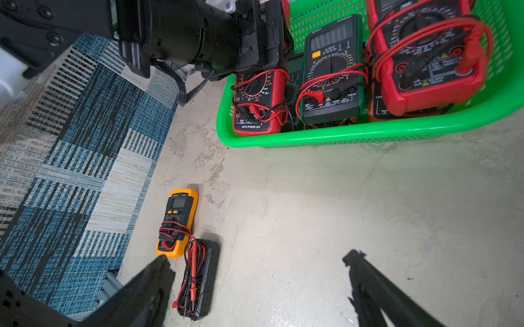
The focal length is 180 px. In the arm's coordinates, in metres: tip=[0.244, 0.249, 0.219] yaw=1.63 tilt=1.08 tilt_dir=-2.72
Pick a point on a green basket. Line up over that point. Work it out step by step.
Green basket: at (368, 135)
Going straight down, the gripper lands at: (344, 269)
Gap right in the picture ≈ 0.068 m
Gap up in the picture ≈ 0.115 m
Picture right, in the arm's axes = (cos(yaw), sin(yaw)) = (cos(1.63), sin(1.63)) = (-0.059, 0.998)
Picture up, in the arm's axes = (-sin(yaw), cos(yaw)) = (-0.998, -0.059)
Move = gap right · picture right + gap up · picture up = 0.068 · (-0.059, 0.998) + 0.115 · (-0.998, -0.059) = (-0.119, 0.061) m
Target = tip + move = (0.244, 0.249) + (-0.119, 0.061) = (0.125, 0.310) m
Length of the move = √((-0.119)² + 0.061²) = 0.134 m
Lined up already (within 0.02 m)? 0.134 ≥ 0.02, so no
